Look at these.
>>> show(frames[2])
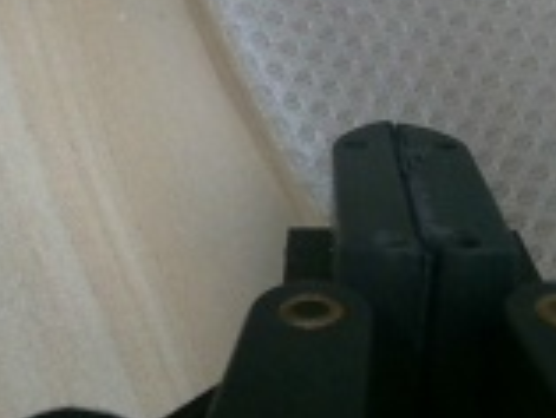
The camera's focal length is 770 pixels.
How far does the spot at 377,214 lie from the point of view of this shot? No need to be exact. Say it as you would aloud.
eight centimetres
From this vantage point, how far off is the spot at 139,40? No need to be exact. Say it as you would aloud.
eleven centimetres
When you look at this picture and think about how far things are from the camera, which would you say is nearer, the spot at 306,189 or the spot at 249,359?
the spot at 249,359
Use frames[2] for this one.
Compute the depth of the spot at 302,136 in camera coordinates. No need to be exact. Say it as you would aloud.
ten centimetres
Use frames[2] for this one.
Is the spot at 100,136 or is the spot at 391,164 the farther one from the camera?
the spot at 100,136
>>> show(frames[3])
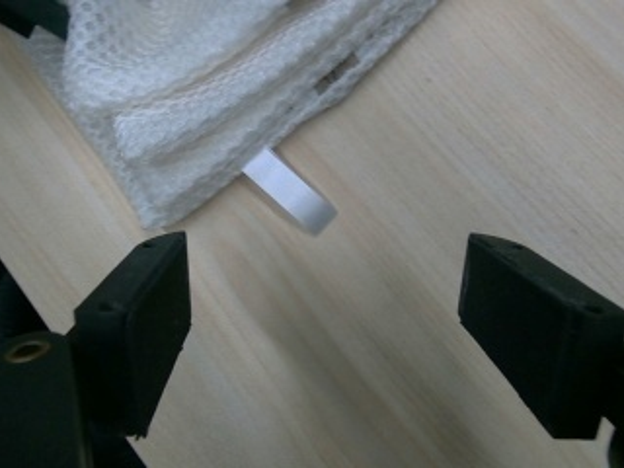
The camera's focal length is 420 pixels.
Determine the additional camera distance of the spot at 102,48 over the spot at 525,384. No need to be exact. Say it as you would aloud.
four centimetres
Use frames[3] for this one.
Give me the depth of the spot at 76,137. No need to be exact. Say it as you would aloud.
fourteen centimetres
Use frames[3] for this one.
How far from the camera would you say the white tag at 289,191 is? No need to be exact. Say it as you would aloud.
thirteen centimetres
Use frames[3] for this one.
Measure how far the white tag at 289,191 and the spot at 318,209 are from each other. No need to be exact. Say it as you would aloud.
one centimetre
